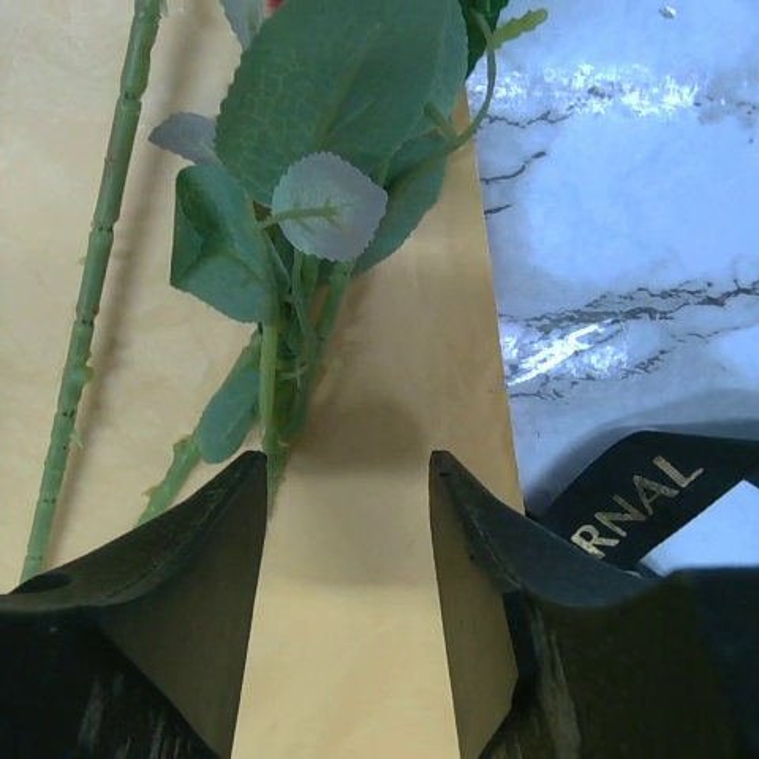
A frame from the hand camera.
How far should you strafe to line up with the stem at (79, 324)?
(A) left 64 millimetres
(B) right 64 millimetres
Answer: (A)
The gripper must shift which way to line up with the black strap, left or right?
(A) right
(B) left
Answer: (A)
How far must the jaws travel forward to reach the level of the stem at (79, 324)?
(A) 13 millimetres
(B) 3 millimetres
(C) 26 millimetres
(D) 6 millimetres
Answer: (C)
